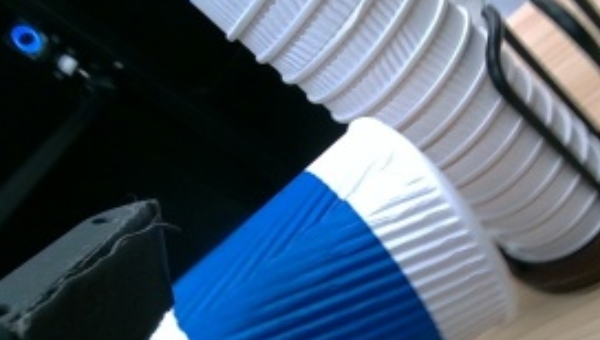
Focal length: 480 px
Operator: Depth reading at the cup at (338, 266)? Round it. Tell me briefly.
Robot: Maybe 12 cm.
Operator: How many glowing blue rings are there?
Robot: Just one
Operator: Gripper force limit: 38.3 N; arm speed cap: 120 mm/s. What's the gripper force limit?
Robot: The gripper force limit is 38.3 N.
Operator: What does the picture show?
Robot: A tilted close-up shows a blue and white ridged cup beside a stack of white ridged cups in a dark holder, with a dark gripper part at the lower left.
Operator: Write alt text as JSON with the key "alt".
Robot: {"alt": "A blue and white ridged cup next to a stack of white cups, against a dark background"}
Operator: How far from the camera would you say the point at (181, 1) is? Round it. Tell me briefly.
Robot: 136 cm.
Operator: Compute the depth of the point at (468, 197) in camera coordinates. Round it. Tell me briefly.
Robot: About 23 cm.
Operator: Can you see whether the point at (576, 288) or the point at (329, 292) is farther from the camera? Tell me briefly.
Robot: It's the point at (576, 288).
